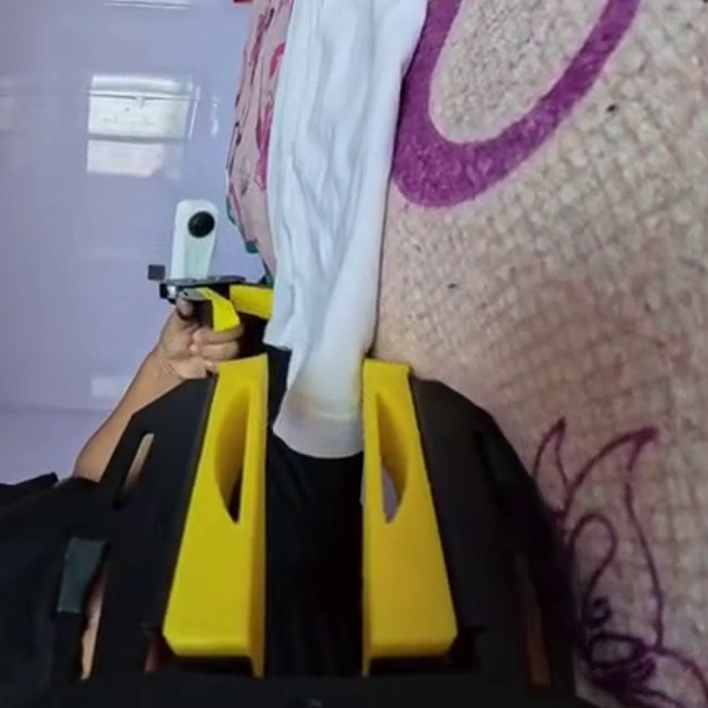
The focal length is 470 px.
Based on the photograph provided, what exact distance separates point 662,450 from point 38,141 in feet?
9.503

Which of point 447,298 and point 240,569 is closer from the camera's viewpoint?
point 240,569

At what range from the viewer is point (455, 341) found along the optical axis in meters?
0.122

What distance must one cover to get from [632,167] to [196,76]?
2.666m

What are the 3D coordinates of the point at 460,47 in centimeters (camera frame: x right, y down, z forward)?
(3.3, -9.2, 12.2)

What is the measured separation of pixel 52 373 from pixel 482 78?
316.9 cm

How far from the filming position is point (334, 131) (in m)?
0.197

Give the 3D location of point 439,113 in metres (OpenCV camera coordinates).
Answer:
(0.026, -0.071, 0.128)

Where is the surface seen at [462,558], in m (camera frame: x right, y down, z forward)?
(0.018, 0.032, 0.070)

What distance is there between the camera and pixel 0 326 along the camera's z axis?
2.383 meters

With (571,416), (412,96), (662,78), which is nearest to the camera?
(662,78)

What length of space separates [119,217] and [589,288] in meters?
2.724

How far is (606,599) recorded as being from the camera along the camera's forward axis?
2.80 inches

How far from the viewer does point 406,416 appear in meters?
0.100

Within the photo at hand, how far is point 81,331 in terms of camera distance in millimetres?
2537

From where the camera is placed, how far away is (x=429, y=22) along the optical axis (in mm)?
143

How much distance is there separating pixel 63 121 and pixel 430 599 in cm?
283.7

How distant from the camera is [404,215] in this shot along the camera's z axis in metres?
0.144

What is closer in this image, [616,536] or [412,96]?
[616,536]

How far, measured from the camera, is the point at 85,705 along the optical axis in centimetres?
4.1

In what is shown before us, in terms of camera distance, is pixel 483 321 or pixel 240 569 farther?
pixel 483 321

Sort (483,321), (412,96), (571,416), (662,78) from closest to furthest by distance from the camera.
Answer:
(662,78) → (571,416) → (483,321) → (412,96)

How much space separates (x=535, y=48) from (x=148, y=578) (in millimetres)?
129
